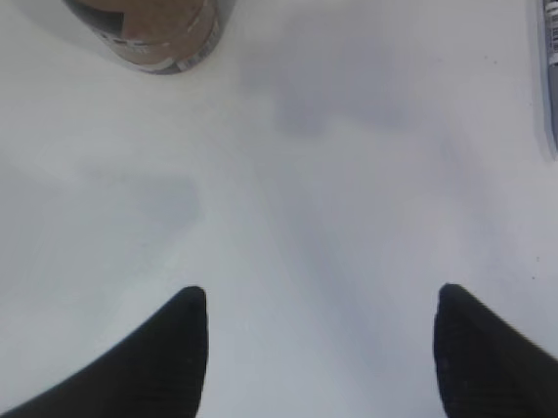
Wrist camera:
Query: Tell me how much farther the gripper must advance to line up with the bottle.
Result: around 0.094 metres
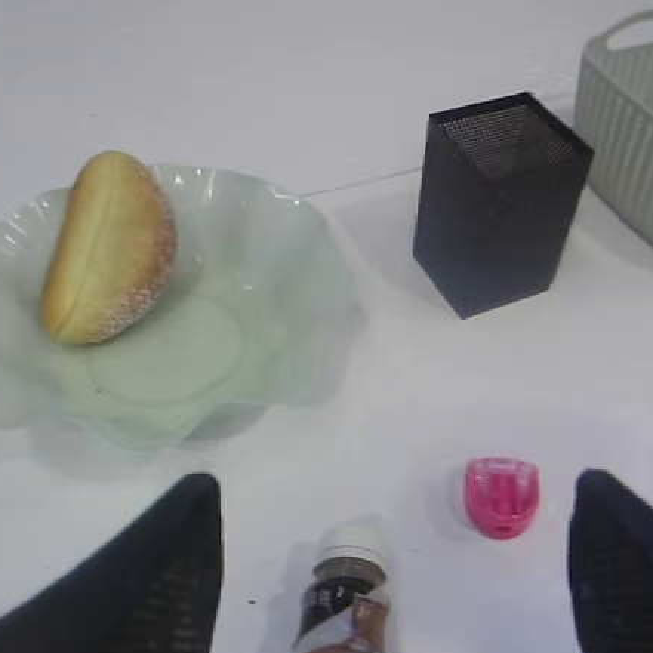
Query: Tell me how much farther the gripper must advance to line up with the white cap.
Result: around 0.164 metres
